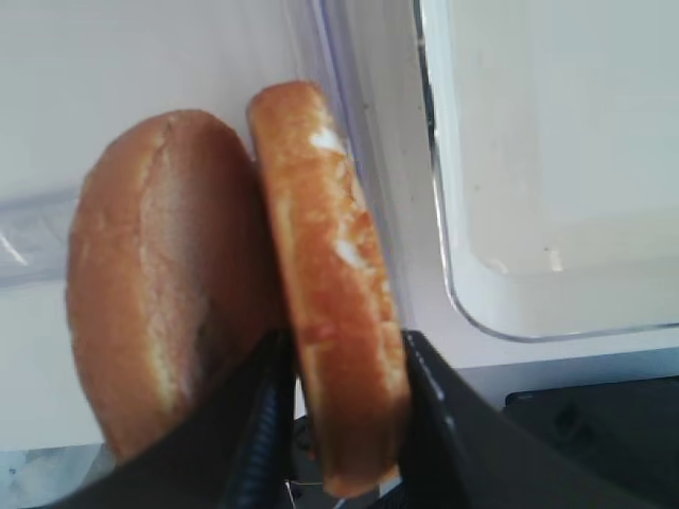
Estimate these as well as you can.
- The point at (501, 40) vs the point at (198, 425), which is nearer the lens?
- the point at (198, 425)
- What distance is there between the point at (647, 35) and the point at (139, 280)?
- 0.147 metres
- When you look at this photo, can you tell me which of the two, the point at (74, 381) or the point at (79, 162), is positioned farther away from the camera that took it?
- the point at (74, 381)
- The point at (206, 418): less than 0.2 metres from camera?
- yes
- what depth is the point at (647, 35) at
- 0.146 metres
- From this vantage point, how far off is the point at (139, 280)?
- 0.089 metres
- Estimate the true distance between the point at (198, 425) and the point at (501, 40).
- 0.128 metres
